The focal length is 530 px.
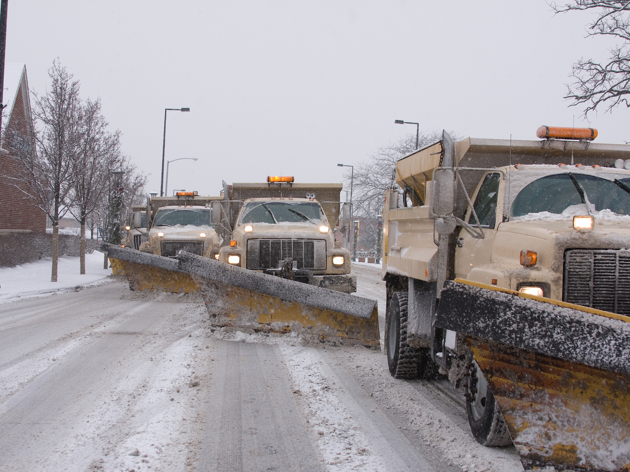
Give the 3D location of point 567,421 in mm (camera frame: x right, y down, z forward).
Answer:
(1297, 954, 2731)

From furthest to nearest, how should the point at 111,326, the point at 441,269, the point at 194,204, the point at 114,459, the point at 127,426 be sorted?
the point at 194,204
the point at 111,326
the point at 441,269
the point at 127,426
the point at 114,459

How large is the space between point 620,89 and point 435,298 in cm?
1565

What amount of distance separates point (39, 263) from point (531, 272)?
75.9ft

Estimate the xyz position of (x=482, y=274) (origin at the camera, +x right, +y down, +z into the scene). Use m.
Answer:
(1.17, 0.27, 3.70)

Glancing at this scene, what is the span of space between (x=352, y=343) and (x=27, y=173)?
14045 millimetres

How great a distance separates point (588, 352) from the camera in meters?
2.52

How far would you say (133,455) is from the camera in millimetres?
3319

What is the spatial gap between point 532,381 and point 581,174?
214 centimetres

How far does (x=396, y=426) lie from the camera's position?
4114 mm

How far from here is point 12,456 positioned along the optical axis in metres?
3.31

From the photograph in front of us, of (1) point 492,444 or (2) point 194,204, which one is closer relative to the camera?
(1) point 492,444

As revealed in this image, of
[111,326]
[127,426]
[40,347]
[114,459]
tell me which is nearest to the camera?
[114,459]

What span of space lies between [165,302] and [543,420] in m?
9.81

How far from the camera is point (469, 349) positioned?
3229 mm

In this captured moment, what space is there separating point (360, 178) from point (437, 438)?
3895cm

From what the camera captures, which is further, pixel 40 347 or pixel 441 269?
pixel 40 347

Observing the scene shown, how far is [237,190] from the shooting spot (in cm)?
1139

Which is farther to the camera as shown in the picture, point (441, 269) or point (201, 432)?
point (441, 269)

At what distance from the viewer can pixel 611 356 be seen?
2.47 m

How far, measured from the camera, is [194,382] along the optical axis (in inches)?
198

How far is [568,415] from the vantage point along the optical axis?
2729 millimetres

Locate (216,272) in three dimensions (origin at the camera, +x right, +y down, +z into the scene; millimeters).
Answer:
(-1286, 479, 6837)
